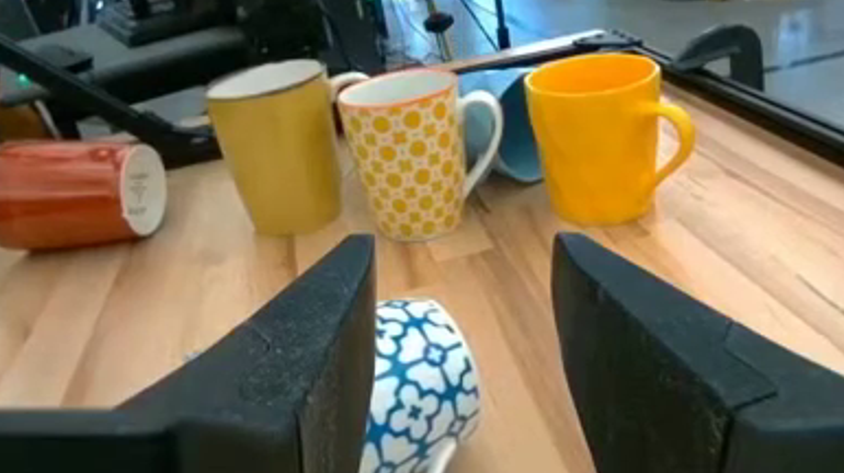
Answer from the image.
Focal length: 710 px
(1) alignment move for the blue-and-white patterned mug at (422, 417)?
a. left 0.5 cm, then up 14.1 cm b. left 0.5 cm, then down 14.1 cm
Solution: b. left 0.5 cm, then down 14.1 cm
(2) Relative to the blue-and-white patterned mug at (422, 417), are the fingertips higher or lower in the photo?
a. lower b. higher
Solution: b. higher
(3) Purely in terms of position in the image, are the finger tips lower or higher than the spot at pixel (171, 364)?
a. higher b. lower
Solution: a. higher
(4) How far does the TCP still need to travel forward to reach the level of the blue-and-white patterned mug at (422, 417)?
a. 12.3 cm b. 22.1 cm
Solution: a. 12.3 cm
